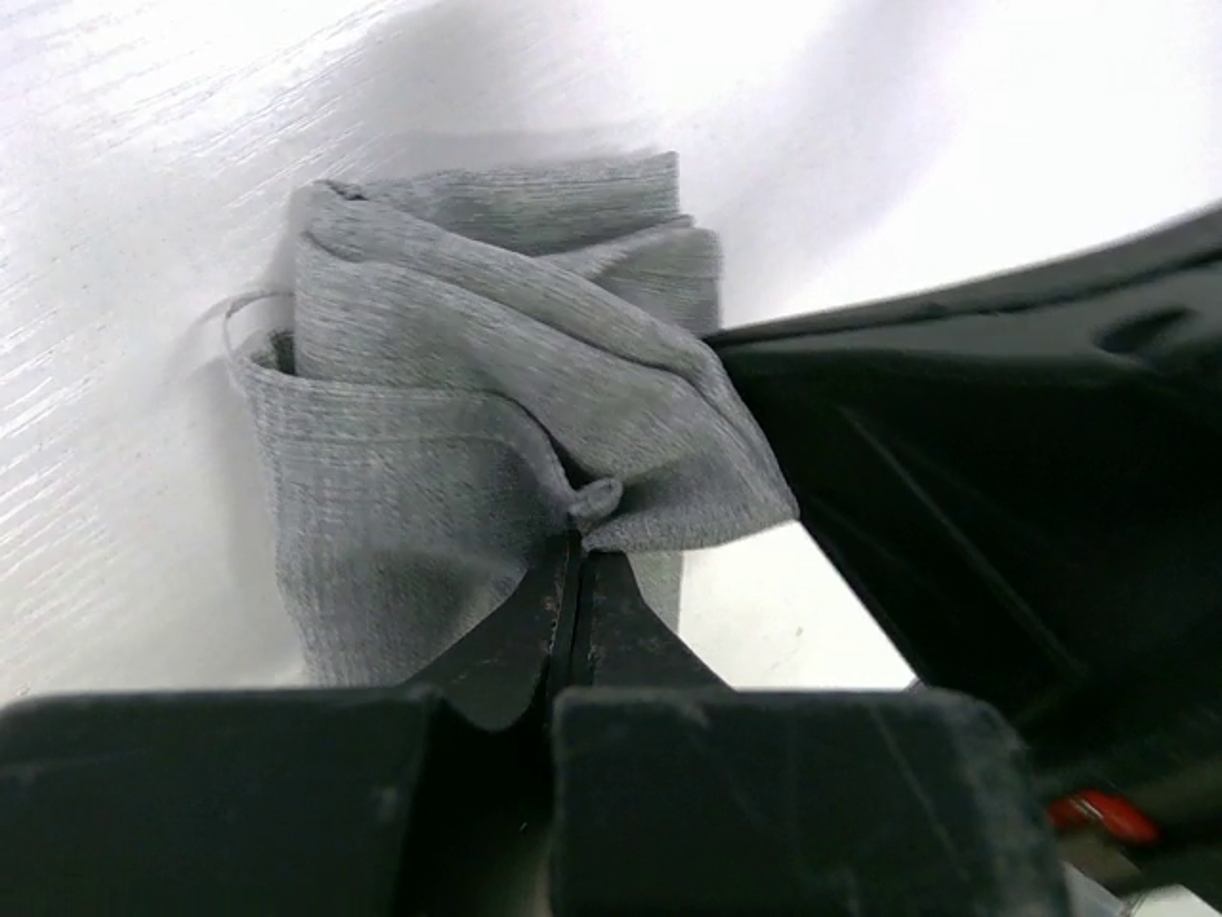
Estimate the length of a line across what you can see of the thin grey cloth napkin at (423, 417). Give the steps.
Physical span ~ 7.4 cm
Endpoints: (262, 453), (713, 354)
Span in pixels = sqrt((713 - 262)**2 + (453 - 354)**2) = 462 px
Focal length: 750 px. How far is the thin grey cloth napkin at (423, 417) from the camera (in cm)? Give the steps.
Depth = focal length * physical span / span in pixels = 750 * 7.4 / 462 = 12.0 cm
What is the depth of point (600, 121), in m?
0.146
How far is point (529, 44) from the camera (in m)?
0.134
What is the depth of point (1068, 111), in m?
0.237
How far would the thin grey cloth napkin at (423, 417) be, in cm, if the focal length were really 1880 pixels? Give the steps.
Depth = focal length * physical span / span in pixels = 1880 * 7.4 / 462 = 30.1 cm
